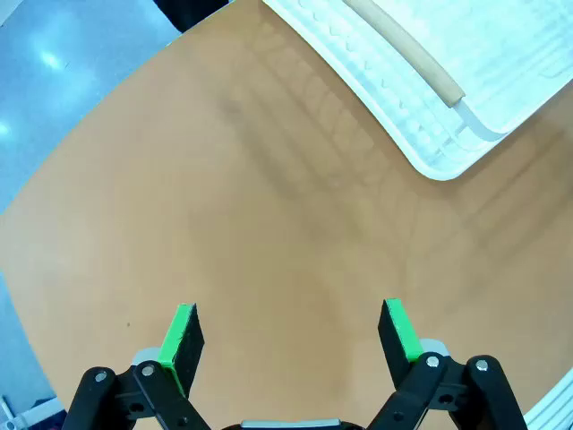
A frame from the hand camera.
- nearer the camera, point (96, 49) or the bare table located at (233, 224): the bare table located at (233, 224)
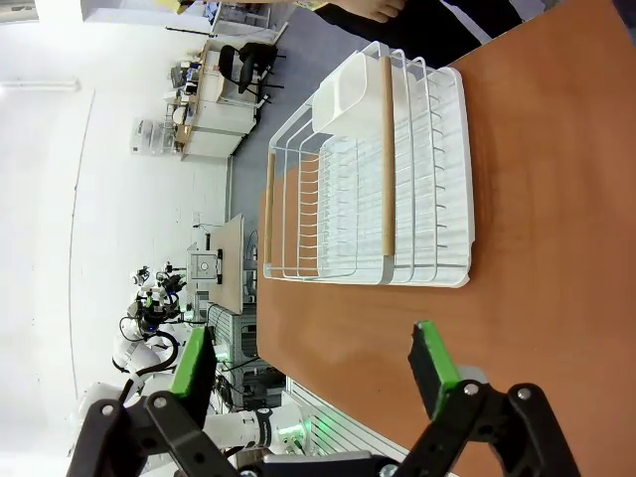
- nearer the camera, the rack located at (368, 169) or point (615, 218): point (615, 218)
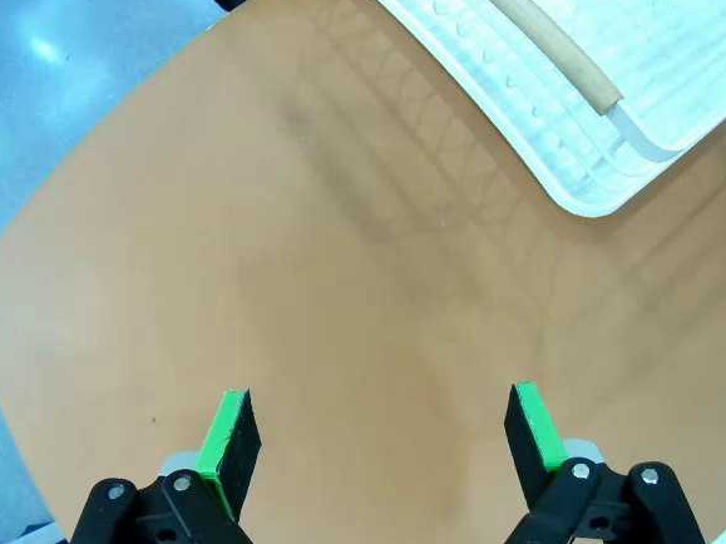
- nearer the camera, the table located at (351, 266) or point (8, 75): the table located at (351, 266)
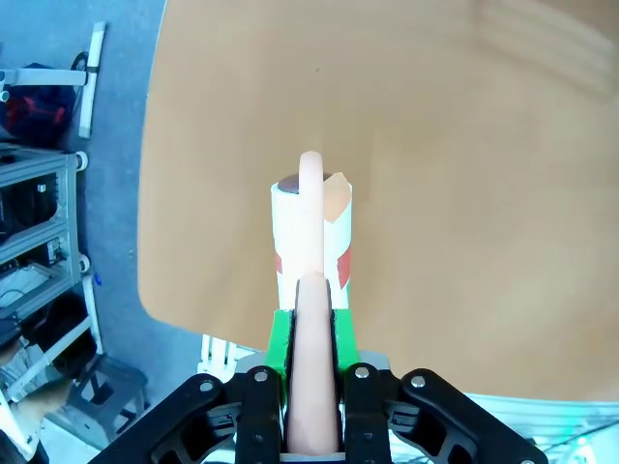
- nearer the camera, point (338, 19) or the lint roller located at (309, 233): the lint roller located at (309, 233)
